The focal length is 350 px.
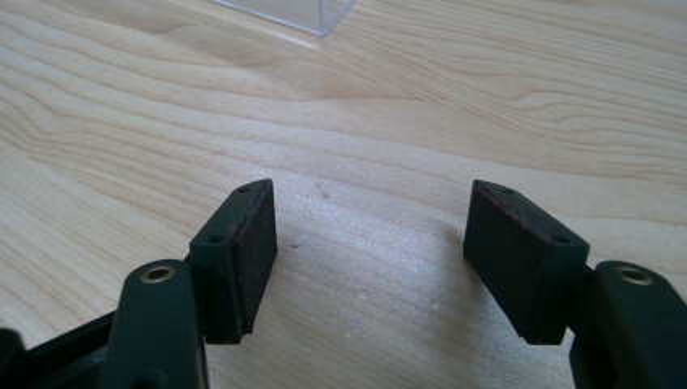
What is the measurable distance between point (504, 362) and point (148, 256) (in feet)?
0.351

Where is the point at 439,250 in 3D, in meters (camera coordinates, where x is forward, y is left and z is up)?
(0.109, -0.030, -0.017)

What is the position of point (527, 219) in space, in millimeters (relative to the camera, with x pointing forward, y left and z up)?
(73, -38, -5)

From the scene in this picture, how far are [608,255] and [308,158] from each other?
0.101m

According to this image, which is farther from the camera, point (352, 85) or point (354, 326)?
point (352, 85)

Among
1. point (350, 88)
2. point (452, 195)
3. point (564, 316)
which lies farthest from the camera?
point (350, 88)

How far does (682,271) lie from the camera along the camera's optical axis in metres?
0.106

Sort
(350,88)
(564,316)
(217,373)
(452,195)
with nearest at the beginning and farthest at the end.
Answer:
(564,316), (217,373), (452,195), (350,88)

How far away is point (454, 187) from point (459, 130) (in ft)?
0.083

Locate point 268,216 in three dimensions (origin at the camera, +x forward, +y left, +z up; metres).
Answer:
(0.088, 0.019, -0.006)

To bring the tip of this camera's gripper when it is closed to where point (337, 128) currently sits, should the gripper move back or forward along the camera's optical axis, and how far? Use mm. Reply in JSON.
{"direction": "forward", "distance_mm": 19}

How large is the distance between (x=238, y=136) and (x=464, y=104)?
0.088 m

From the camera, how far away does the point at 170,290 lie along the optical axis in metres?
0.059

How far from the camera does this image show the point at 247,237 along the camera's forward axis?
0.234 feet

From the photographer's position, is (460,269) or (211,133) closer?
(460,269)

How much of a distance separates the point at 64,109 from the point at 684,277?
0.221 metres

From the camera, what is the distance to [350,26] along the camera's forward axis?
0.530ft

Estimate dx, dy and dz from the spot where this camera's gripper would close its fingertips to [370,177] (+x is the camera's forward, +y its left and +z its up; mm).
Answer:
(9, -1, 12)

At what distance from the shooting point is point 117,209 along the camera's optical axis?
115 millimetres

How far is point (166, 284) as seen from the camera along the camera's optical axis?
60 millimetres

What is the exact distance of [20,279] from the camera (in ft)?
0.341

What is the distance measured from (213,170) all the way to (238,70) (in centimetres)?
5.0

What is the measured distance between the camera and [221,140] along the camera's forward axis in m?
0.129

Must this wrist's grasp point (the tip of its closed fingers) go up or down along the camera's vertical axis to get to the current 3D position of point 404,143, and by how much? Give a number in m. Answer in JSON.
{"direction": "up", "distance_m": 0.025}

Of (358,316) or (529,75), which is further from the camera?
(529,75)

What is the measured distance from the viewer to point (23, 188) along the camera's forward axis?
0.119 m

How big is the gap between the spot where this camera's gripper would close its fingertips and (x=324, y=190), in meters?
0.018
